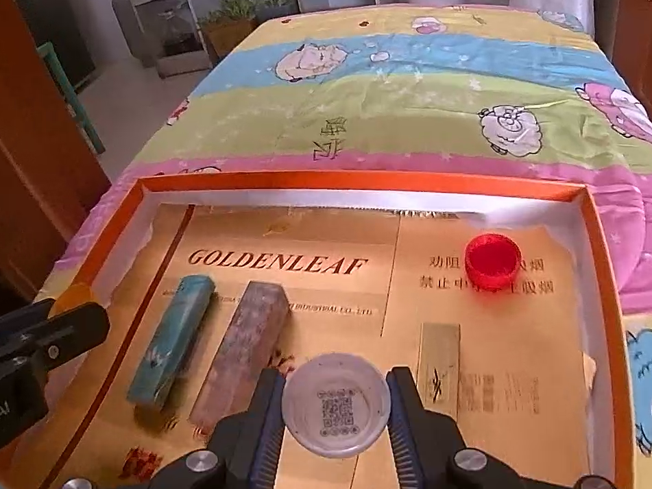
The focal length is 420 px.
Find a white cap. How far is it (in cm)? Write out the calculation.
Pixel: (336, 403)
Endpoints: (335, 353), (335, 457)
Size in pixels = 457 - 353 = 104 px
True size ≈ 3.0 cm
Depth = focal length · true size / size in pixels = 420 · 3.0 / 104 = 12.1 cm
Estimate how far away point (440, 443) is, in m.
0.09
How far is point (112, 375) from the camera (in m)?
0.21
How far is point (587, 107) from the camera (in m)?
0.31
